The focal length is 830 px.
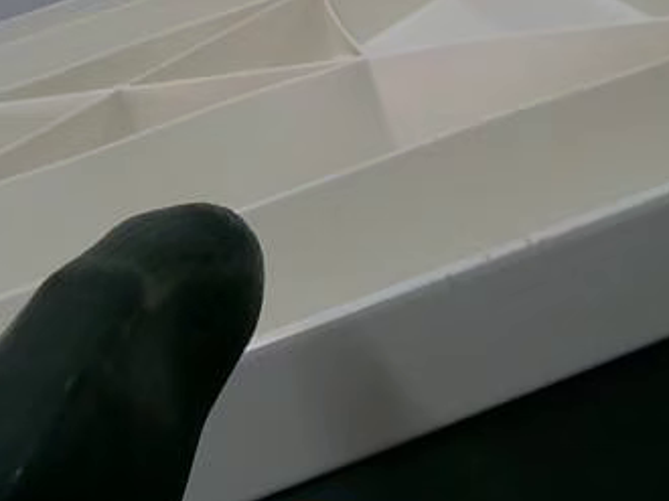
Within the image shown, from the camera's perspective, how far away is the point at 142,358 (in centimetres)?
7.3

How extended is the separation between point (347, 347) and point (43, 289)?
0.07 metres

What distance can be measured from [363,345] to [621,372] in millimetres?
49

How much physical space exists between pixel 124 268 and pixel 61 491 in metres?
0.02

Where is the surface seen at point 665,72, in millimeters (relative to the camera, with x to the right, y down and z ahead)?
(68, -37, 159)

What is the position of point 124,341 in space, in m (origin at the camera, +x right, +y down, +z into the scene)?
(-0.017, 0.007, 0.071)

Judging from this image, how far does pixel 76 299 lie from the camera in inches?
2.93

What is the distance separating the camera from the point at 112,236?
0.292 ft

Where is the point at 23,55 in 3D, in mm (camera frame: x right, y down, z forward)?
(-142, -90, 385)

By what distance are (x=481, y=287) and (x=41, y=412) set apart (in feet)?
0.29

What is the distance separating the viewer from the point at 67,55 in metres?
0.37

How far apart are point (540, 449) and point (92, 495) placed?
3.80 inches

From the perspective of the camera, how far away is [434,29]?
319mm

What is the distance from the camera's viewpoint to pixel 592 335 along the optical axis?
0.471 feet

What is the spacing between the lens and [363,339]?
14.0 centimetres

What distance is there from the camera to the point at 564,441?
0.14 meters

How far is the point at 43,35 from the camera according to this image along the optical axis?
0.39 m

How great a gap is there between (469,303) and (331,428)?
3.4 cm
